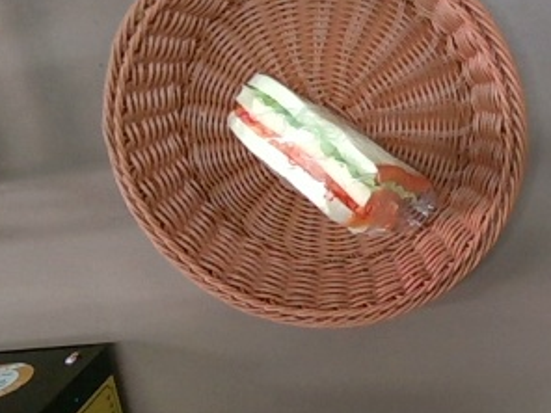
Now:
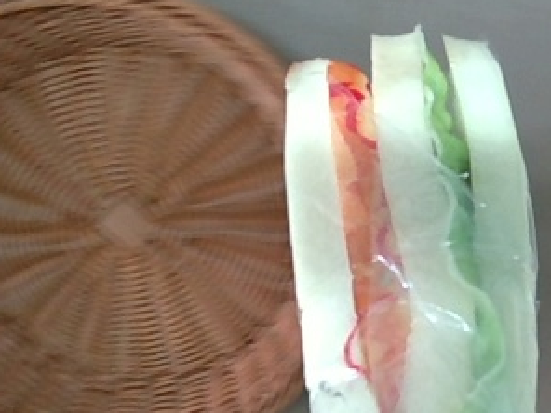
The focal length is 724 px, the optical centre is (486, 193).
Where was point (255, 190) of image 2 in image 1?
[432, 93]
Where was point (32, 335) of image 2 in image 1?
[247, 228]
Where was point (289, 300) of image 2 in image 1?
[461, 186]
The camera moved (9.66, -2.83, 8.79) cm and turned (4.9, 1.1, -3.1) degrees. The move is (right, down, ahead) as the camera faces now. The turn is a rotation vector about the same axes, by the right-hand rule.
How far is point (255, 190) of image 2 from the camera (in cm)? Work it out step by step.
Match in image 1: (432, 93)
Lens distortion: small
With the camera's turn undone = (432, 93) rotated by (-4.9, -1.1, 3.1) degrees = (422, 152)
Parallax in x = 422 - 255 = 167 px
Pixels from centre = 422 - 486 = -64 px
Depth = (focal length · move right - pixels from centre · move ahead) / parallax = (724 · 9.66 - (-64) · 8.79) / 167 = (6993.84 - (-562.56)) / 167 = 7556.4 / 167 = 45.2 cm
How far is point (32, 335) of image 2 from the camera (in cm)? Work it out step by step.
Match in image 1: (247, 228)
Lens distortion: small
With the camera's turn undone = (247, 228) rotated by (-4.9, -1.1, 3.1) degrees = (226, 277)
Parallax in x = 226 - 32 = 194 px
Pixels from centre = 226 - 486 = -260 px
Depth = (focal length · move right - pixels from centre · move ahead) / parallax = (724 · 9.66 - (-260) · 8.79) / 194 = (6993.84 - (-2285.4)) / 194 = 9279.24 / 194 = 47.8 cm
